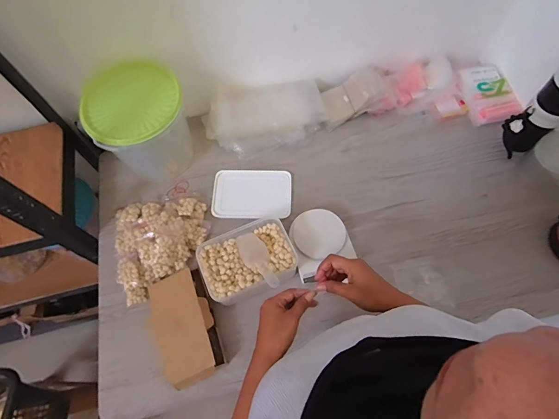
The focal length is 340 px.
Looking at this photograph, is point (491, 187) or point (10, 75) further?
point (491, 187)

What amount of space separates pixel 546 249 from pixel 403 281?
33.6cm

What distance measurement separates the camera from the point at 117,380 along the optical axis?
2.199ft

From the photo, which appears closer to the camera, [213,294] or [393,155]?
[213,294]

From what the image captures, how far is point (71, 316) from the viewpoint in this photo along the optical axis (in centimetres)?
131.7

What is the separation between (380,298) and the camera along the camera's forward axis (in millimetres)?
504

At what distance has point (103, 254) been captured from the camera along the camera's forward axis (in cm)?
79.5

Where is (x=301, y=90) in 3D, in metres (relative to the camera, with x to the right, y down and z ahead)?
(0.056, -0.306, 0.882)

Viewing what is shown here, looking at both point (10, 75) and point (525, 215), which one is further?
point (525, 215)

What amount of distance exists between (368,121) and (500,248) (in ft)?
1.412

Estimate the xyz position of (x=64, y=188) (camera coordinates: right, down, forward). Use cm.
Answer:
(-47.8, -4.6, 76.5)

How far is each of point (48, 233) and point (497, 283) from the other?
0.946 m

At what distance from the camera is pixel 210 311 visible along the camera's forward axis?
0.696m

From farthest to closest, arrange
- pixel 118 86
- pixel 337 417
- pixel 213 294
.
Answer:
pixel 118 86
pixel 213 294
pixel 337 417

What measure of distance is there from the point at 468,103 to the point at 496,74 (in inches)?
4.68

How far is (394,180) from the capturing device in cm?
86.3

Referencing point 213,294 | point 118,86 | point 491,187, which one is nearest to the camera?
point 213,294

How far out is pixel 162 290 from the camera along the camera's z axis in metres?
0.732

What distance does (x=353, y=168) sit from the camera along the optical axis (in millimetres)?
858

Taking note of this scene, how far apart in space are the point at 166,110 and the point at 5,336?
145.3cm

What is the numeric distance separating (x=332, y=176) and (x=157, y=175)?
0.430 metres

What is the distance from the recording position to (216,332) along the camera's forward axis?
70.2 centimetres

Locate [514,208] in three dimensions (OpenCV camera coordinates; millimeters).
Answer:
(554, -3, 813)
